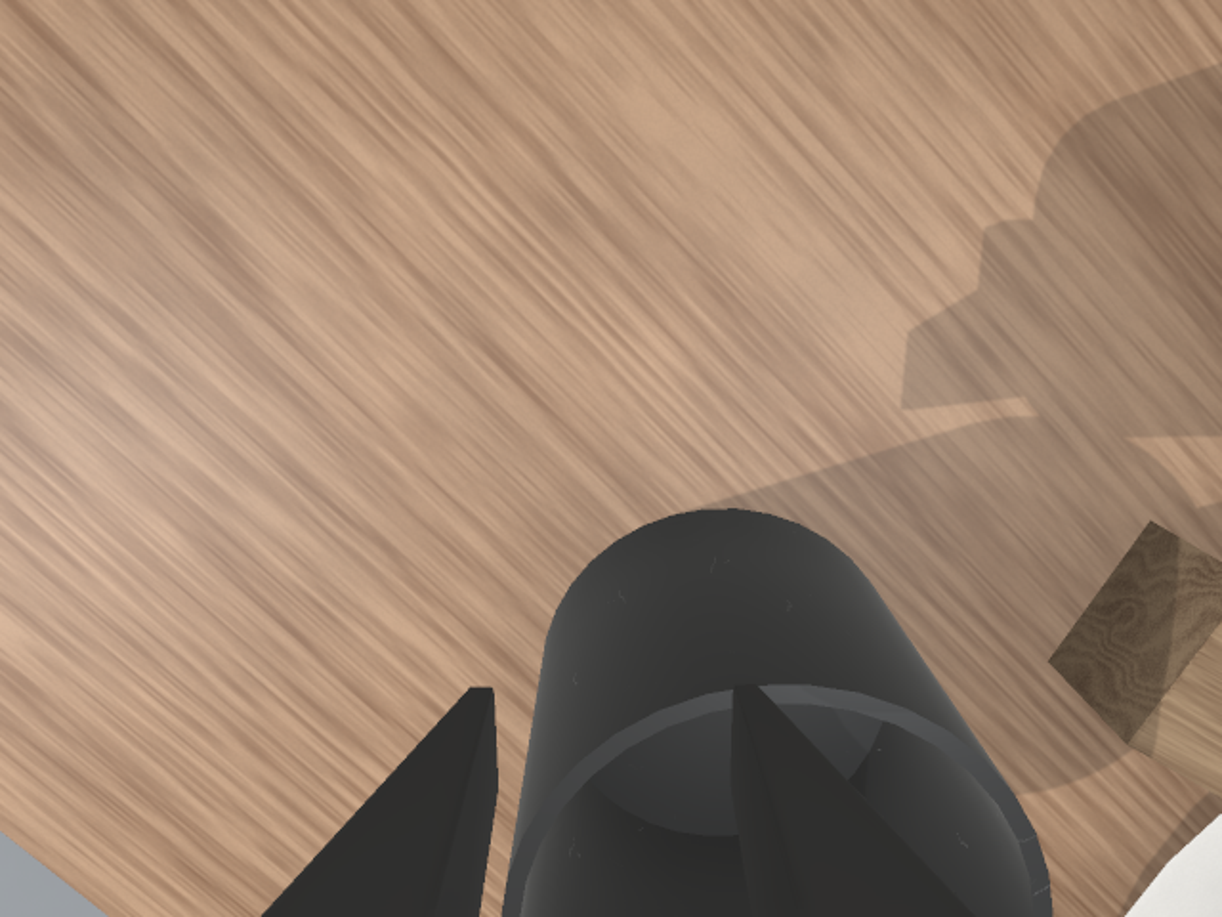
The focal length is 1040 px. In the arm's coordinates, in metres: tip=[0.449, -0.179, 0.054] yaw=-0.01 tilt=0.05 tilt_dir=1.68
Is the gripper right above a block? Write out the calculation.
Block: at (1156, 654)
Spot straight below the gripper: (614, 493)
Gap right in the picture ≈ 0.112 m
Gap up in the picture ≈ -0.028 m
Picture right, in the arm's axes = (cos(yaw), sin(yaw)) = (cos(-0.01), sin(-0.01)) = (1.000, -0.010)
Picture up, in the arm's axes = (-sin(yaw), cos(yaw)) = (0.010, 1.000)
Move = gap right × picture right + gap up × picture up = 0.112 × (1.000, -0.010) + (-0.028) × (0.010, 1.000) = (0.112, -0.029) m
New position = tip + move = (0.449, -0.179) + (0.112, -0.029) = (0.561, -0.208) m
Distance to move = √(0.112² + (-0.029)²) = 0.116 m
Lined up (within 0.02 m)? 0.116 ≥ 0.02, so no
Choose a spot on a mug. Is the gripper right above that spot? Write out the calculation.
Mug: at (680, 661)
Spot straight below the gripper: (614, 493)
Gap right in the picture ≈ 0.010 m
Gap up in the picture ≈ -0.007 m
Picture right, in the arm's axes = (cos(yaw), sin(yaw)) = (cos(-0.01), sin(-0.01)) = (1.000, -0.010)
Picture up, in the arm's axes = (-sin(yaw), cos(yaw)) = (0.010, 1.000)
Move = gap right × picture right + gap up × picture up = 0.010 × (1.000, -0.010) + (-0.007) × (0.010, 1.000) = (0.010, -0.007) m
New position = tip + move = (0.449, -0.179) + (0.010, -0.007) = (0.459, -0.186) m
Distance to move = √(0.010² + (-0.007)²) = 0.012 m
Lined up (within 0.02 m)? 0.012 < 0.02, so yes
